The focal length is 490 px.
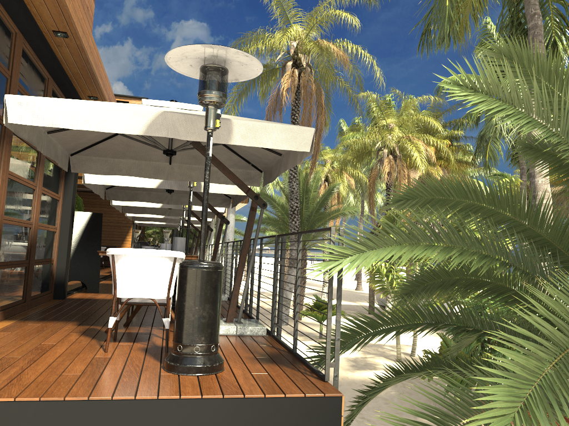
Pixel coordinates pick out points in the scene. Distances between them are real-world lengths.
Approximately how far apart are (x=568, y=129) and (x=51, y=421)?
10.7 feet

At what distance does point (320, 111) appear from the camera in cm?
1861

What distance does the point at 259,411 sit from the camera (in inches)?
109

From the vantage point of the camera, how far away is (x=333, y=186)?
67.8ft

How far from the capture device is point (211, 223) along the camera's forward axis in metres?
32.3

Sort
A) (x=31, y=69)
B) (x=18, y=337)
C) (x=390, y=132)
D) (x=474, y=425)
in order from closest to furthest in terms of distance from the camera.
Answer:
1. (x=474, y=425)
2. (x=18, y=337)
3. (x=31, y=69)
4. (x=390, y=132)

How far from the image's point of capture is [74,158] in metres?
5.96

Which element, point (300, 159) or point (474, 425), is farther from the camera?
point (300, 159)

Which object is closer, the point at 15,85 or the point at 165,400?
the point at 165,400

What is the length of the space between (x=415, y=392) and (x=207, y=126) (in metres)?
8.45

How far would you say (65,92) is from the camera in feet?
21.9

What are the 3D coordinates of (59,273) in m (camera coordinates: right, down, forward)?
(-3.25, 1.01, 7.11)

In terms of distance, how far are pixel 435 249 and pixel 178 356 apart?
5.86 ft

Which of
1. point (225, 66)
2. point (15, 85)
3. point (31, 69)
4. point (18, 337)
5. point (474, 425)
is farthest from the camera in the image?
point (31, 69)

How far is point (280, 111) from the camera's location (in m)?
20.4

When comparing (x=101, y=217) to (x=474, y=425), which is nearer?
(x=474, y=425)

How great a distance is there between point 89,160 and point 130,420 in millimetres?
4082

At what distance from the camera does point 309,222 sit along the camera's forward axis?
20.1 meters

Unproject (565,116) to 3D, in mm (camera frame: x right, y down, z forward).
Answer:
(1615, -499, 2826)

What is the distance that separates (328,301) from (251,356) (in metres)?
1.00

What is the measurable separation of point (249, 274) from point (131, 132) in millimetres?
1999

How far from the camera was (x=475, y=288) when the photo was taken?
441cm

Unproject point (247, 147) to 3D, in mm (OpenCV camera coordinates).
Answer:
(-417, -630, 5558)
